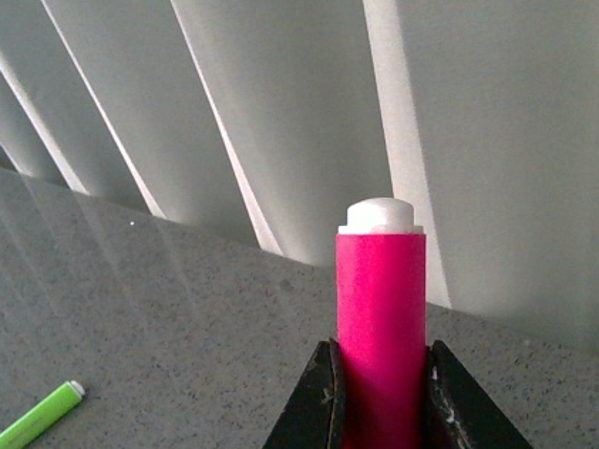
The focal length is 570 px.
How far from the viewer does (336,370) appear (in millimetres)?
86

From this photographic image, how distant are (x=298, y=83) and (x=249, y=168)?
73 mm

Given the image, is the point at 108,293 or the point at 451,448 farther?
the point at 108,293

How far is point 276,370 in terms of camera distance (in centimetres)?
36.9

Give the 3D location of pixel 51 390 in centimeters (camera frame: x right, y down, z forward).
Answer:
(-17.5, 11.7, 40.2)

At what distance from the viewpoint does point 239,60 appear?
35.3cm

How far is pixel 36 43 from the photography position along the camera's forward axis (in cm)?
51.8

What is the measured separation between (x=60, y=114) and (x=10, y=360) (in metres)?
0.255

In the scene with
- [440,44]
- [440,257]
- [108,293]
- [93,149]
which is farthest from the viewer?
[93,149]

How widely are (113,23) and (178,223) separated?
0.633ft

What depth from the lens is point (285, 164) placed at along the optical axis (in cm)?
40.0

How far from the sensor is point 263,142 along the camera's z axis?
0.389 m

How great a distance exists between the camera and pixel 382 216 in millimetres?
92

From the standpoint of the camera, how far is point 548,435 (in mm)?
290

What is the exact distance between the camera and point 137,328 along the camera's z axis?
0.435 metres

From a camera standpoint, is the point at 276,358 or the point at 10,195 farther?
the point at 10,195

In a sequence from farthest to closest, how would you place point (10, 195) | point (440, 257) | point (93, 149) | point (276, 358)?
point (10, 195) → point (93, 149) → point (276, 358) → point (440, 257)

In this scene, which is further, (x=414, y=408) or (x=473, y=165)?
(x=473, y=165)

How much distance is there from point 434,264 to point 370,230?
0.274 m

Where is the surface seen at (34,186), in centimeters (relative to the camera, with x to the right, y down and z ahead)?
(-32.6, -4.6, 70.8)

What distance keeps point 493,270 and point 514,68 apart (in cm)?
13.6

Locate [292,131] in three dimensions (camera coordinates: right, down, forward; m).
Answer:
(-0.005, -0.063, 0.384)

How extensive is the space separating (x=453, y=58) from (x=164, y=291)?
0.300 m
